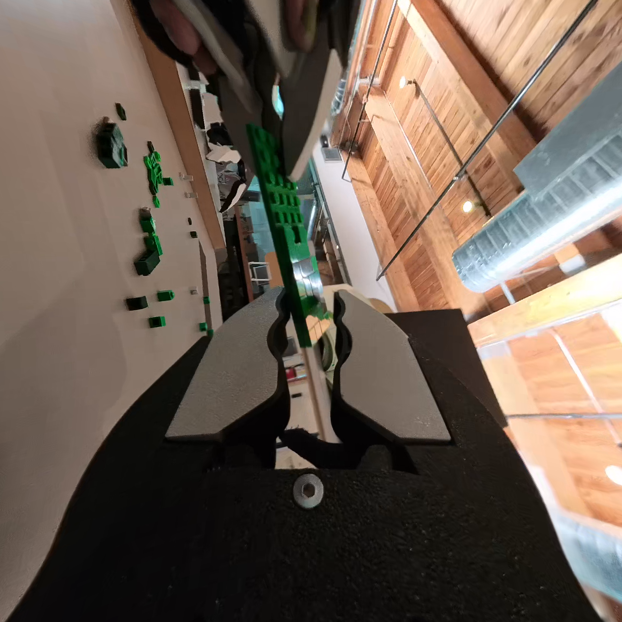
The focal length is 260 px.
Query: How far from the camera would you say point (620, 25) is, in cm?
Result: 178.5 cm
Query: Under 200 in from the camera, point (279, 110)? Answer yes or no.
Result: yes
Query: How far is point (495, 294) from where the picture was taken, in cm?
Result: 299.4 cm
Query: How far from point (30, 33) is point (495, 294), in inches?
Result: 143.5 in
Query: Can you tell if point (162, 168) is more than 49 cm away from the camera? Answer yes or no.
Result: no
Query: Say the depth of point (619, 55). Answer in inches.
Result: 71.4 in
